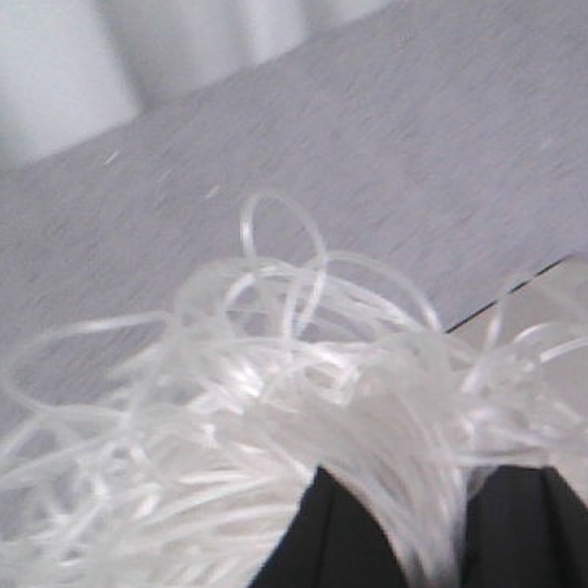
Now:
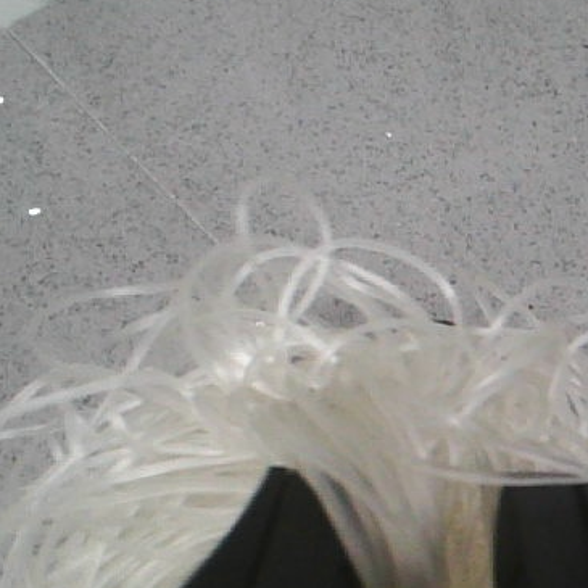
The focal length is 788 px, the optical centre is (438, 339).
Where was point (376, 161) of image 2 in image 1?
[536, 166]
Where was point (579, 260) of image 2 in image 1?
out of view
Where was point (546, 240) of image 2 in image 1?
out of view
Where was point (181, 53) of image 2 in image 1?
[397, 87]
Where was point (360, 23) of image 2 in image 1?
[524, 71]
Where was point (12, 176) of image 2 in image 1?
[289, 163]
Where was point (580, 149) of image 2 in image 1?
out of view
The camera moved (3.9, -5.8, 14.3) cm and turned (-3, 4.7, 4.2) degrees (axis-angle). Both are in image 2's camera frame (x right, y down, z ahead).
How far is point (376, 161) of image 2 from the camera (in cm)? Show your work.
Match in image 1: (536, 166)
Lens distortion: small
Without the rotation = (536, 166) rotated by (3, -4.7, -4.2) degrees = (457, 119)
Disparity in x = 457 - 376 = 81 px
Pixels from centre = 457 - 438 = 19 px
Depth = (focal length * move right - pixels from centre * move ahead) / disparity = (788 * 3.9 - 19 * 14.3) / 81 = (3073.2 - 271.7) / 81 = 2801.5 / 81 = 34.6 cm
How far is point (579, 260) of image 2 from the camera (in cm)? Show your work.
Match in image 1: out of view, so can't triangulate
Depth by eye: about 30.7 cm
